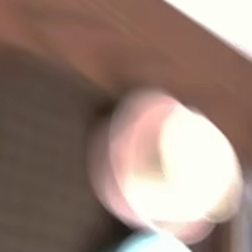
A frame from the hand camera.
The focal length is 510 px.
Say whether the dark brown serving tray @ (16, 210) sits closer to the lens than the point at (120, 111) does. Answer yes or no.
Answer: yes
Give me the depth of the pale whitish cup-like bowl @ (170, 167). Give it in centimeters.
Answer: 37.1
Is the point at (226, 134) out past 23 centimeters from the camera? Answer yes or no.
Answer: yes
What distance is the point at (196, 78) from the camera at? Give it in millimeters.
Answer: 566
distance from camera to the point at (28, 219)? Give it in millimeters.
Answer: 369
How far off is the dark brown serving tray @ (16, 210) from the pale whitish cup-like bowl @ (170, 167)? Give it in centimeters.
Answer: 11.7
